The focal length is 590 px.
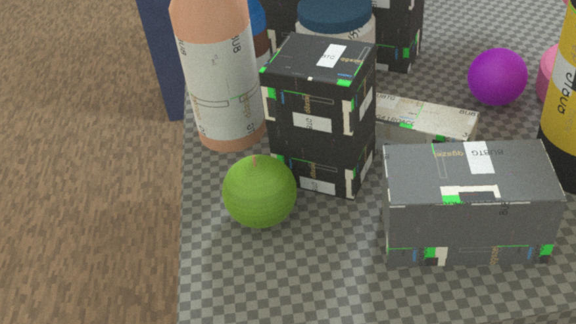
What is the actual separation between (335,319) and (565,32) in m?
0.27

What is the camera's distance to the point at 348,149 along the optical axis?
48.0 centimetres

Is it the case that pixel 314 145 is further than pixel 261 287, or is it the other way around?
pixel 314 145

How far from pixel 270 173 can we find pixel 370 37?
202 millimetres

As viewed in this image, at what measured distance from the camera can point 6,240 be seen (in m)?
1.69

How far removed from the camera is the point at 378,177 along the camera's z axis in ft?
1.76

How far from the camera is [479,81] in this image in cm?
57.3

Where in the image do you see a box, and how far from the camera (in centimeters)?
(470, 203), 41.1 centimeters

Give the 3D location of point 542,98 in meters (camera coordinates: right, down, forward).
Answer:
(0.254, -0.063, 0.590)

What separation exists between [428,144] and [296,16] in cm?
27.5

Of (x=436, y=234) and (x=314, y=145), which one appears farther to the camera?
(x=314, y=145)

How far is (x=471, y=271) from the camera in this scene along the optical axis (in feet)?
1.48

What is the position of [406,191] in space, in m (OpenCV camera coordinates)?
(0.084, 0.021, 0.424)

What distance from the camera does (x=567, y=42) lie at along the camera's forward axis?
44.2 centimetres

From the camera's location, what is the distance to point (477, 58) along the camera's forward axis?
58.2 centimetres

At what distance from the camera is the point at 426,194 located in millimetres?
420

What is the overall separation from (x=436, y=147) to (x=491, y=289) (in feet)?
0.37

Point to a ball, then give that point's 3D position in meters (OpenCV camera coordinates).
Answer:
(497, 76), at (0.198, -0.081, 0.562)
